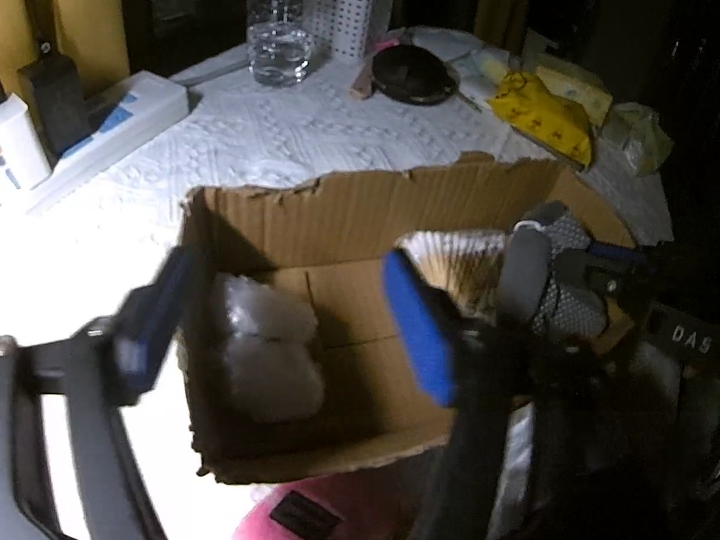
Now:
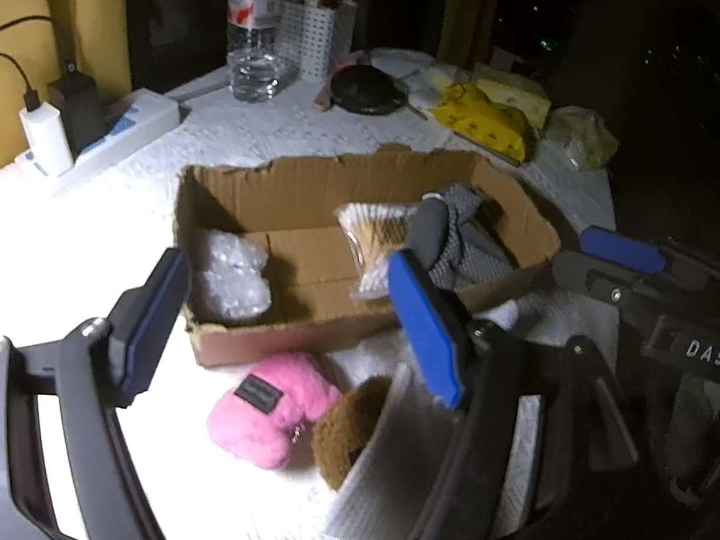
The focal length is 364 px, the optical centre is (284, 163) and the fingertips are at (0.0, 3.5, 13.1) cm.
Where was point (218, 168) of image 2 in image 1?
[241, 190]
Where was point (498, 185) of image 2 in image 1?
[586, 205]
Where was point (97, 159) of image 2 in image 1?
[83, 163]
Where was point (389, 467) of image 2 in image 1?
out of view
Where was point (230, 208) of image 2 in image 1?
[256, 241]
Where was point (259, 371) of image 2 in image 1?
[306, 490]
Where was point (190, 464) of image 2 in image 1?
out of view
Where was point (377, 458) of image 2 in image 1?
out of view
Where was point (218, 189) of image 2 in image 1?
[240, 219]
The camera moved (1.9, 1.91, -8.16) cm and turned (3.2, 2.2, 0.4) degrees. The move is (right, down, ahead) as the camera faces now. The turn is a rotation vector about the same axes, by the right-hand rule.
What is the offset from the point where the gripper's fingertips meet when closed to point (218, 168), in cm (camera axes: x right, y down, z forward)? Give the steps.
In image 1: (241, 190)
Lens distortion: small
Corrected for the turn = (241, 190) rotated by (-3.2, -2.2, -0.4) degrees = (227, 211)
Shift in y = 211 - 168 = 43 px
Pixels from centre = 211 - 163 = 48 px
Depth = (focal length · move down - pixels from centre · move ahead) / shift = (364 · 1.91 - 48 · (-8.16)) / 43 = (695.24 - (-391.68)) / 43 = 1086.92 / 43 = 25.3 cm
Right of the camera = (x - centre x) · depth / focal length = (218 - 284) · 25.3 / 364 = -4.6 cm
Down from the camera = (y - centre y) · depth / focal length = (168 - 163) · 25.3 / 364 = 0.3 cm
From the fingertips = (right, down, depth) - fingertips = (-4.6, 0.3, 25.3) - (0.0, 3.5, 13.1) = (-4.6, -3.2, 12.2) cm
Between the fingers? no
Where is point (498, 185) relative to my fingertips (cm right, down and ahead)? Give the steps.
In image 1: (586, 205)
Lens distortion: too large to triangulate
Depth ≈ 27.9 cm
Right of the camera ≈ 18.7 cm
Down from the camera ≈ 1.9 cm
From the fingertips = (right, down, depth) - fingertips = (18.7, 1.9, 27.9) - (0.0, 3.5, 13.1) = (18.7, -1.6, 14.8) cm
Between the fingers? no
